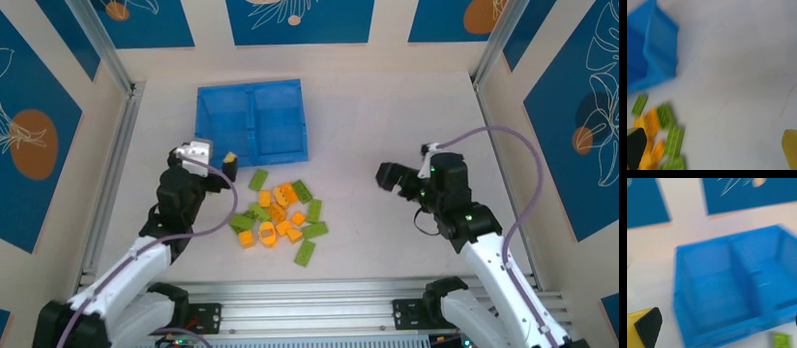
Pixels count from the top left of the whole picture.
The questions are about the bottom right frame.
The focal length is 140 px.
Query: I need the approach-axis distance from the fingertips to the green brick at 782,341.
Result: 98 mm
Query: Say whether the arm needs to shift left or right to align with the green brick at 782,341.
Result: right
